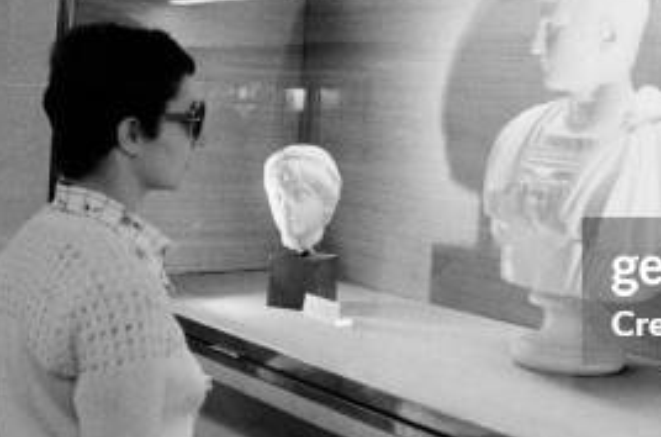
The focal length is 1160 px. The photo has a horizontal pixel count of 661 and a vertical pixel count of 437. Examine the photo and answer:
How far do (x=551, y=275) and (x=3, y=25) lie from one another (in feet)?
7.45

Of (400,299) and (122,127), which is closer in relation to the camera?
(122,127)

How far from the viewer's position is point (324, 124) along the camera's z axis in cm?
235

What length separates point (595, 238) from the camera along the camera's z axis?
1.65 meters

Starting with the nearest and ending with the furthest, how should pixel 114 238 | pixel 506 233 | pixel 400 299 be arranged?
1. pixel 114 238
2. pixel 506 233
3. pixel 400 299

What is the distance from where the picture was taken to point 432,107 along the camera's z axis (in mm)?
2142

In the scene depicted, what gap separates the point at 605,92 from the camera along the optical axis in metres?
1.70

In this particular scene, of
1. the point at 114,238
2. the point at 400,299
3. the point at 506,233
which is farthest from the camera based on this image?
the point at 400,299

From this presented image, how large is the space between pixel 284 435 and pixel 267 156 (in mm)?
557

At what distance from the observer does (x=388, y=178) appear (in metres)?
2.24

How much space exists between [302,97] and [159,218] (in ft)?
1.33

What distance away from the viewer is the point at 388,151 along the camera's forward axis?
223 cm

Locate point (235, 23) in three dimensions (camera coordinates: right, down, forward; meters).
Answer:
(-0.20, -0.41, 2.44)

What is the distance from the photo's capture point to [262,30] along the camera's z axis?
2432 mm

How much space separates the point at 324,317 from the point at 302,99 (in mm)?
505

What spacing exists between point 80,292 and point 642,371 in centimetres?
81

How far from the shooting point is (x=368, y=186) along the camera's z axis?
2.28 m

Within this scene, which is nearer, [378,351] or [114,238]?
[114,238]

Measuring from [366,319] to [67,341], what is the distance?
78 centimetres

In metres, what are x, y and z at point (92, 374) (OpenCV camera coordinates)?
(-0.27, 0.18, 1.40)

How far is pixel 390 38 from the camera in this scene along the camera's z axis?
7.32 feet

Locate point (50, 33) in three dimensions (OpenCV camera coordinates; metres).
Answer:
(-0.75, -0.50, 3.17)

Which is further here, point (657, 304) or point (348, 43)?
point (348, 43)
